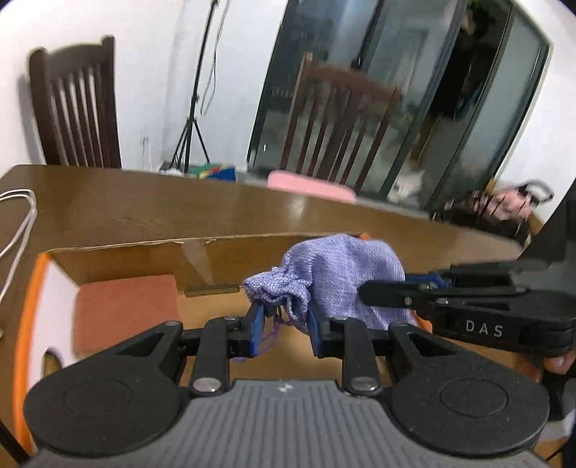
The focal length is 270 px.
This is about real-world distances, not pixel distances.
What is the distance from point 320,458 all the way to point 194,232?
325mm

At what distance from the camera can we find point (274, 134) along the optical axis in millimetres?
1784

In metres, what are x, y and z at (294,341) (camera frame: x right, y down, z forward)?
(0.008, 0.099, 0.251)

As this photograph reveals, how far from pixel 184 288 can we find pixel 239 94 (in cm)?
154.4

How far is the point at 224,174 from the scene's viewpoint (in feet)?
4.63

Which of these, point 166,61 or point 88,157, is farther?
point 166,61

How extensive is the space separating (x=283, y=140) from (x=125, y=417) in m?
1.94

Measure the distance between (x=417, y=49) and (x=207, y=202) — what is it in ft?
6.29

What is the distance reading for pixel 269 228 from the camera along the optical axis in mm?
380

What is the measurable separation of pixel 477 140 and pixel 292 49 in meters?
1.76

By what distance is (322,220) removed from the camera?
0.43 meters

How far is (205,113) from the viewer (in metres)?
1.49

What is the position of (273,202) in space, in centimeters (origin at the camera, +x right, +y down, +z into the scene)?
(-2.0, -6.2, 42.9)

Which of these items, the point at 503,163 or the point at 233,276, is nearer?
the point at 233,276

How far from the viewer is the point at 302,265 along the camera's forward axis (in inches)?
6.18

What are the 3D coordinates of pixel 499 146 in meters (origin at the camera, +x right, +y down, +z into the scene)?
(2.046, -0.904, 1.862)

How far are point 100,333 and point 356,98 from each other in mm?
1205

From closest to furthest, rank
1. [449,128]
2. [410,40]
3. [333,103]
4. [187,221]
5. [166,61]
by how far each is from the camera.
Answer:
[187,221] → [333,103] → [166,61] → [410,40] → [449,128]

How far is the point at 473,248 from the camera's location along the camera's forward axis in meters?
0.52

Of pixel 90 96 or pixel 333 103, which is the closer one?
pixel 90 96

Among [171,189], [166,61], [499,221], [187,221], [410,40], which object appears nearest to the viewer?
[187,221]

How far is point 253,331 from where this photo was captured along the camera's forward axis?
103mm

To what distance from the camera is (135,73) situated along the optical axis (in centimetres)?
86.1
